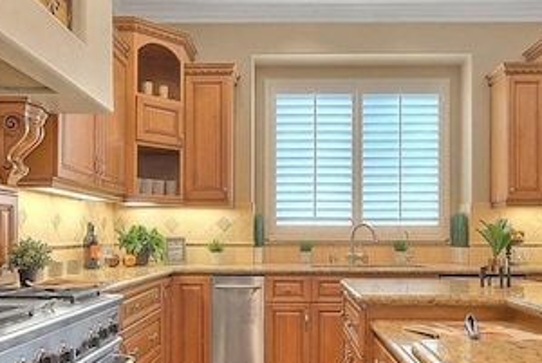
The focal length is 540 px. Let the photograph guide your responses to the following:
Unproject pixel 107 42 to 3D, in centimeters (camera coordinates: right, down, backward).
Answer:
(-76, -65, -261)

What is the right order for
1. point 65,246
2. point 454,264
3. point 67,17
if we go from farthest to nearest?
1. point 454,264
2. point 65,246
3. point 67,17

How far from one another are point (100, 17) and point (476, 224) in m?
3.40

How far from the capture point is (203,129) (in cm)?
443

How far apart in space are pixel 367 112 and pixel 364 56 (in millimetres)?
494

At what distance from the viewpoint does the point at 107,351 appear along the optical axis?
2.29 meters

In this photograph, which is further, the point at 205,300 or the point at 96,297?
the point at 205,300

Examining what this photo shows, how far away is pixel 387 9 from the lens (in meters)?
4.64

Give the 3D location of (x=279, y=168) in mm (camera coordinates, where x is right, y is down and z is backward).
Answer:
(81, -108, -4862)

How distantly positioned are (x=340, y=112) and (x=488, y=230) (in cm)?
175

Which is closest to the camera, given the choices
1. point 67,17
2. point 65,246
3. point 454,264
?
point 67,17

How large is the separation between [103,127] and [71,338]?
6.20 feet

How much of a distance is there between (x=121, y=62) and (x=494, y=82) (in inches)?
118

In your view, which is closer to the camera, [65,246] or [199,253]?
[65,246]

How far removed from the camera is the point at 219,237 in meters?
4.69

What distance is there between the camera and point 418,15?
4.66 meters

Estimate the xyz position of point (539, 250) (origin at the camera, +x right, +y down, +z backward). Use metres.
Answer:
(2.29, 0.59, -4.54)

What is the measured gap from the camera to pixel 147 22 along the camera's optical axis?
13.6ft

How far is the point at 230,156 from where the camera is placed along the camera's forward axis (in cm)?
445

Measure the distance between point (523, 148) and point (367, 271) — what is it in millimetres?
1622

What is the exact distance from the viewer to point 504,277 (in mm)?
2589

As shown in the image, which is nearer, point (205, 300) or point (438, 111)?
point (205, 300)

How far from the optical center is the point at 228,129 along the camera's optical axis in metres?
4.43
